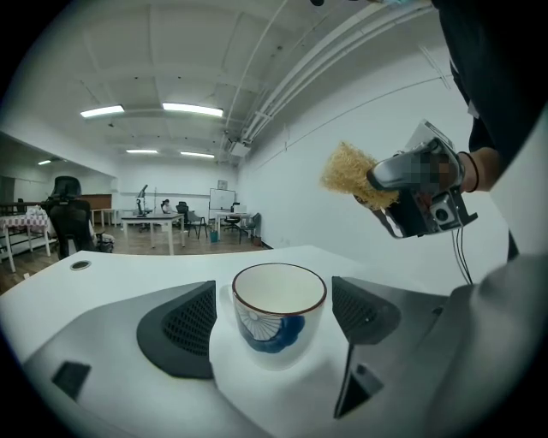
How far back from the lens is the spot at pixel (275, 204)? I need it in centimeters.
273.6

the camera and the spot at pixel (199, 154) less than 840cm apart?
yes

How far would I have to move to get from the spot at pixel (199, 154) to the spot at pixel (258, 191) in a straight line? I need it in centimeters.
277.7

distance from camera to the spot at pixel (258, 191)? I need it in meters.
3.570

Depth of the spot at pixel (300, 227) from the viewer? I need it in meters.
2.059

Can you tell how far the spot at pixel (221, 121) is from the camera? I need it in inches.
122.9

